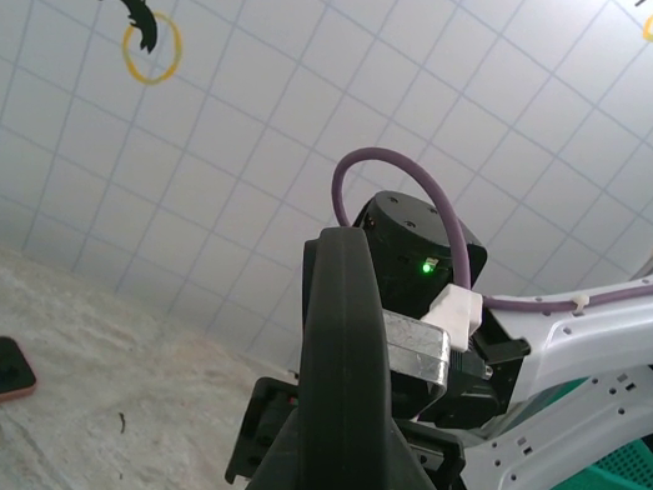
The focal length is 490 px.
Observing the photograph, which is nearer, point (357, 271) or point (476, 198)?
point (357, 271)

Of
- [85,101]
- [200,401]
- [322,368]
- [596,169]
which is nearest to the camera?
[322,368]

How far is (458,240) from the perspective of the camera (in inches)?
9.61

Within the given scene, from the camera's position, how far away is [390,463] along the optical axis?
0.066 m

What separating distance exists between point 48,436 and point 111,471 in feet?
0.216

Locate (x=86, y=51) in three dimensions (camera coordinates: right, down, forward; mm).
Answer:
(-283, -227, 584)

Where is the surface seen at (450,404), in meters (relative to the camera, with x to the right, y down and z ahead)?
(0.074, 0.095, 0.288)

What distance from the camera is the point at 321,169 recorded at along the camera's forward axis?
0.651 meters

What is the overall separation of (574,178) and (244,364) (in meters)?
0.519

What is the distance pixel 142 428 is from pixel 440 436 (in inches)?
14.93

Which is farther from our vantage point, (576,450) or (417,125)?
(417,125)

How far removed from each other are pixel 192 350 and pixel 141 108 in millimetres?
312

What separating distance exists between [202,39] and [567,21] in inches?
17.00

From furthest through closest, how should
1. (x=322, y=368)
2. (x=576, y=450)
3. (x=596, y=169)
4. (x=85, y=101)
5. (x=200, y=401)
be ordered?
(x=596, y=169)
(x=85, y=101)
(x=200, y=401)
(x=576, y=450)
(x=322, y=368)

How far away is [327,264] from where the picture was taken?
0.089 metres

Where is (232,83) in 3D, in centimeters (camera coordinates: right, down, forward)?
(-11.4, -19.6, 60.4)

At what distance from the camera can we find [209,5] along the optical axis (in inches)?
22.34

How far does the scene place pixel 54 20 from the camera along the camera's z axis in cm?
57.0

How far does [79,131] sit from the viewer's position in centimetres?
62.3

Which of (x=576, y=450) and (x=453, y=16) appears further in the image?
(x=453, y=16)

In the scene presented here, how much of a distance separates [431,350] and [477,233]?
561 mm

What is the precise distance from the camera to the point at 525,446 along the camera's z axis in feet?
1.418

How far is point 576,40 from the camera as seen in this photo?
0.592 metres
